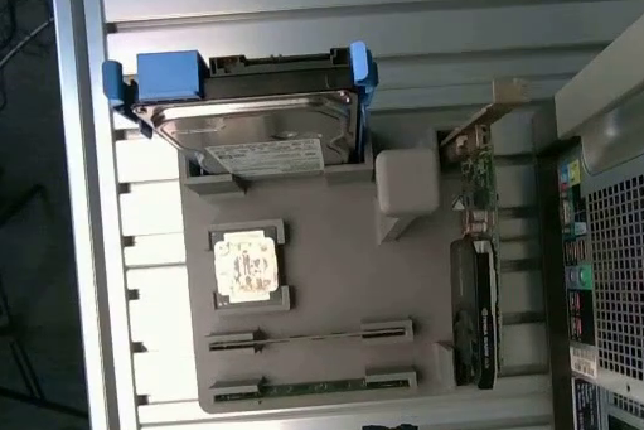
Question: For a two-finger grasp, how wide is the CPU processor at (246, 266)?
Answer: Close to 1.6 inches.

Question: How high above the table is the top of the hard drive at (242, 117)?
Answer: Its top is 6.0 inches up.

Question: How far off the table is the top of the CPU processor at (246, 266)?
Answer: Its top is 0.8 inches up.

